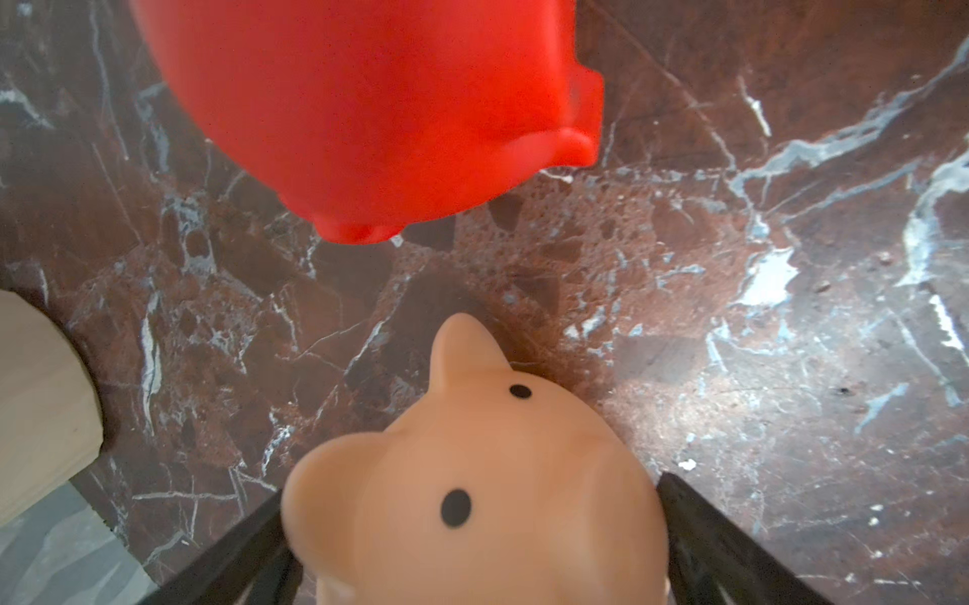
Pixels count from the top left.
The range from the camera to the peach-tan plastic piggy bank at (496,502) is 8 cm.
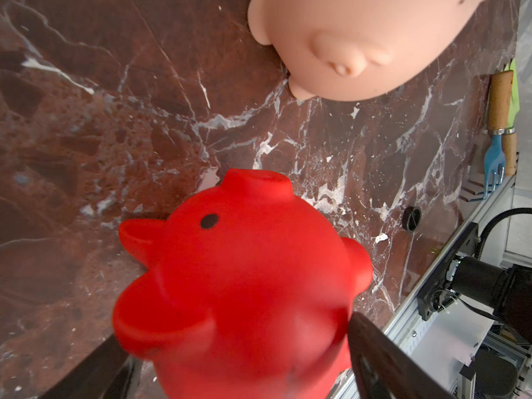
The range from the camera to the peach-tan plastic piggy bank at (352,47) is 10 cm.
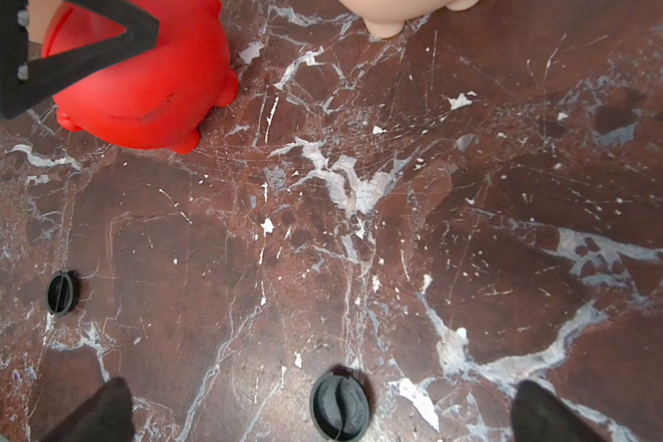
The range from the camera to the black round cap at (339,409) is 22 cm.
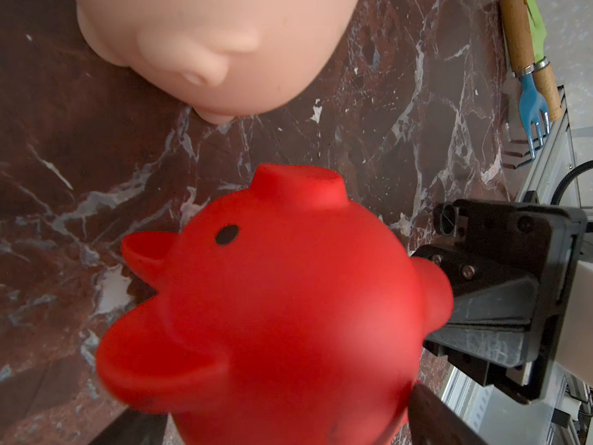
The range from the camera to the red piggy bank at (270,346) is 7 cm.
